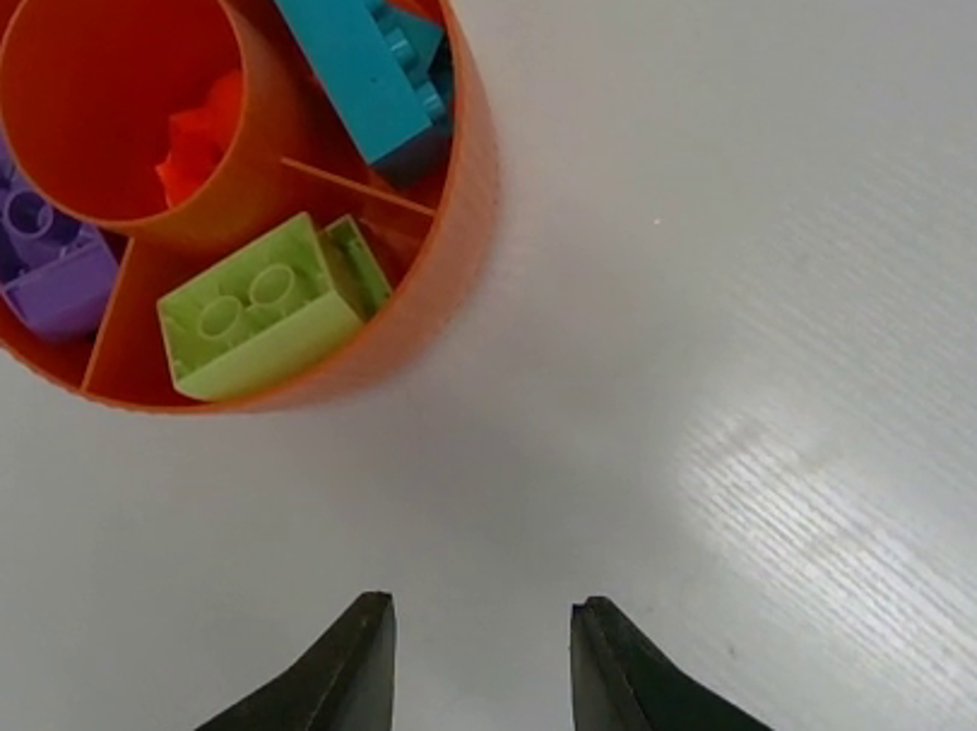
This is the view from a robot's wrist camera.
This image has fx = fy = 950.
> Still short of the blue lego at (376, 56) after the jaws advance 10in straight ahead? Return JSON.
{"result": false}
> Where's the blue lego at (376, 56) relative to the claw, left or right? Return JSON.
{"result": "left"}
